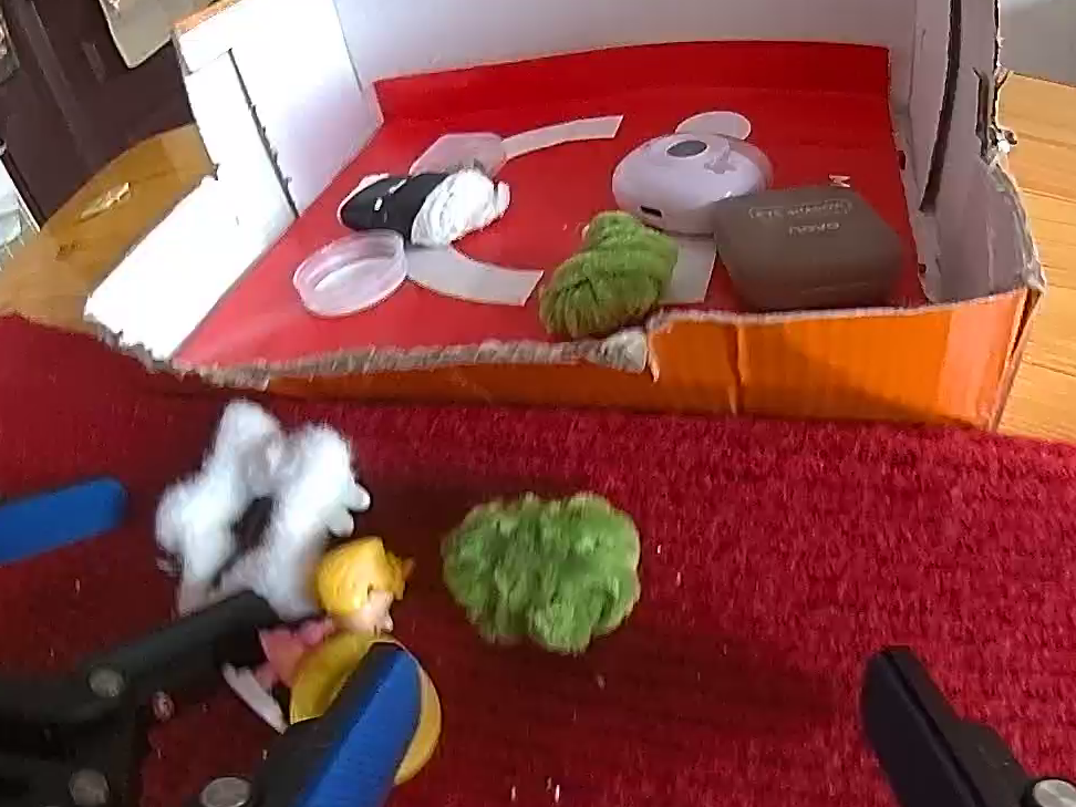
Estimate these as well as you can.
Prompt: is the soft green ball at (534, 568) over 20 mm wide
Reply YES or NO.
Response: YES.

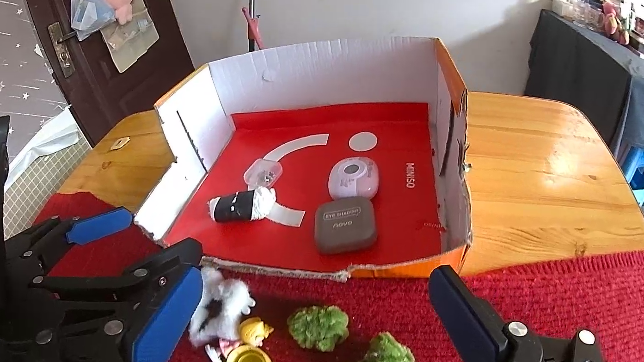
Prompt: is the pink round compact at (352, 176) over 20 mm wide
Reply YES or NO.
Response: YES.

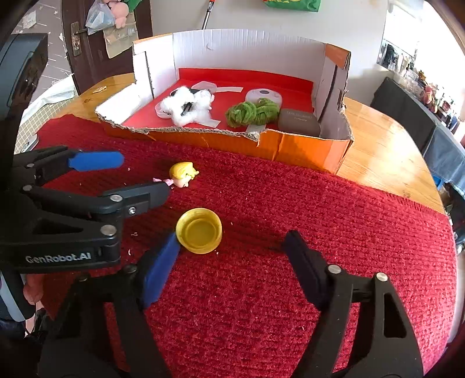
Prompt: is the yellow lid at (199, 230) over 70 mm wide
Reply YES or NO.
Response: NO.

